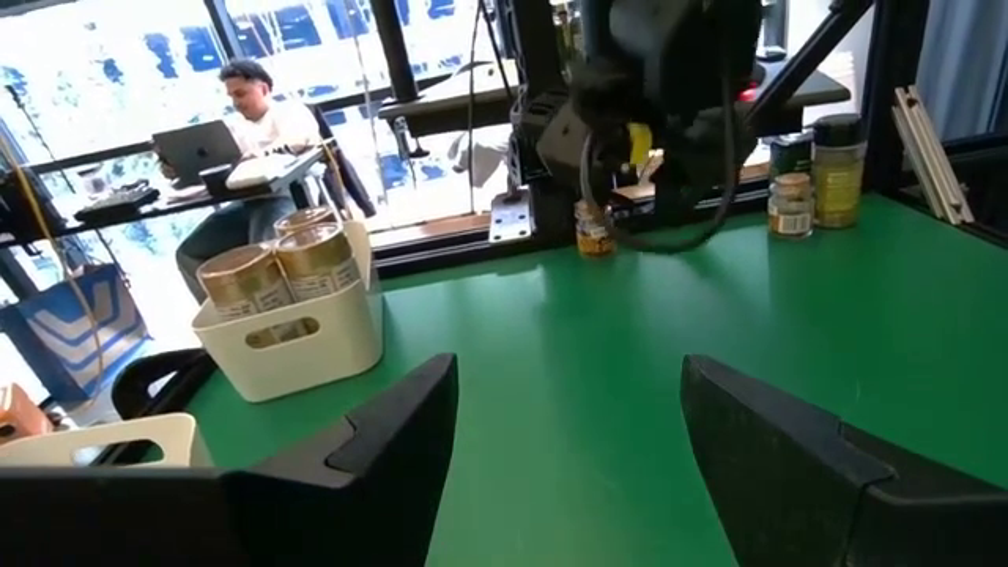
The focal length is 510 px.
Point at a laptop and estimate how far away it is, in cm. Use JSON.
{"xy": [197, 147], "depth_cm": 197.8}
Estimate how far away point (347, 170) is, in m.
2.616
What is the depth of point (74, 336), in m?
2.280
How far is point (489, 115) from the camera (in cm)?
90.7
